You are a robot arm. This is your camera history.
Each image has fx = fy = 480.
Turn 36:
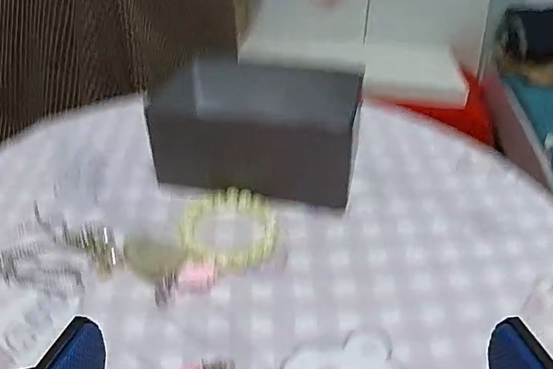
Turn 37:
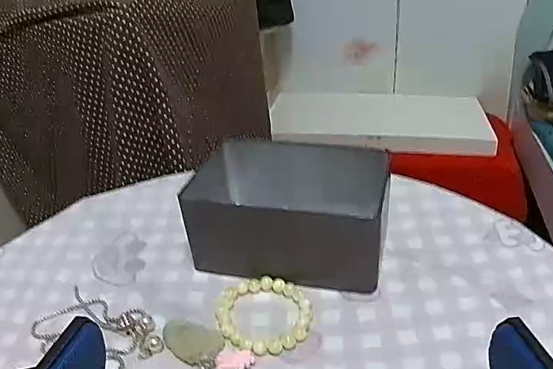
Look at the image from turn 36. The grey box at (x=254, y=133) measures 14.4 centimetres across.
